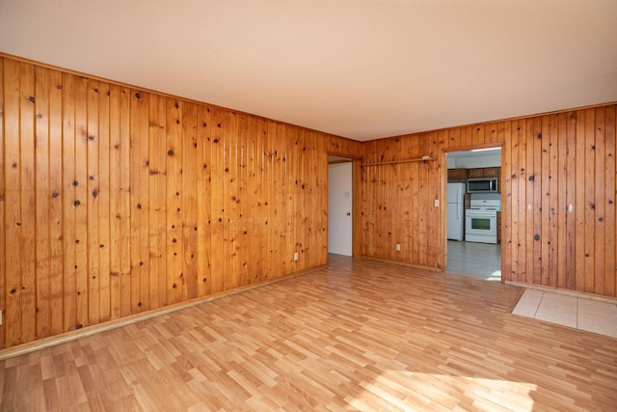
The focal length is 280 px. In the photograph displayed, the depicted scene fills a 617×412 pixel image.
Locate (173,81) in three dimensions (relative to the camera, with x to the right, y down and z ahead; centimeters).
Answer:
(-138, -126, 282)

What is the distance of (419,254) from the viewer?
5.20 metres

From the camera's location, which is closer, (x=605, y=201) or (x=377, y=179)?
(x=605, y=201)

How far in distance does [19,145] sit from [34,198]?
0.46 meters

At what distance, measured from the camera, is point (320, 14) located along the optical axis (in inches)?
70.3

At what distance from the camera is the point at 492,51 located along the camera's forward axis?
2.23 metres

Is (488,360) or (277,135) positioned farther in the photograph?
(277,135)

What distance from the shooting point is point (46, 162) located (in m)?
2.47

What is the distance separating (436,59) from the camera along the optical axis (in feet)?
7.73

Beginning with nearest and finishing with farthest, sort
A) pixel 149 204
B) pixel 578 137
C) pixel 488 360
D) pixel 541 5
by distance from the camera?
pixel 541 5 → pixel 488 360 → pixel 149 204 → pixel 578 137

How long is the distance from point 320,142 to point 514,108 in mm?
2887

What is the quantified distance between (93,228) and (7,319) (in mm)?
931

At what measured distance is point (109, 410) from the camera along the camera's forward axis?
5.63 feet

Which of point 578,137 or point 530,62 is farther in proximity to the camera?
point 578,137

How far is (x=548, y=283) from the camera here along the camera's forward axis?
3.95 metres

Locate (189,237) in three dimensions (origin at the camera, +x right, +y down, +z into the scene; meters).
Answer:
(-1.46, 0.39, 3.40)

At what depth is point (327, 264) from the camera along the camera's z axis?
527cm

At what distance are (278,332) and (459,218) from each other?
7.20 m

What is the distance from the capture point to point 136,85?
114 inches

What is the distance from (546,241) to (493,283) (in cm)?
93

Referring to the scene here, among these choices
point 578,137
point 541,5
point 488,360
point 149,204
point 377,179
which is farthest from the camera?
point 377,179

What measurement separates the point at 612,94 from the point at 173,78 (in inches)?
190

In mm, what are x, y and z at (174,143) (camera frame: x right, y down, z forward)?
(-1576, -739, 3268)
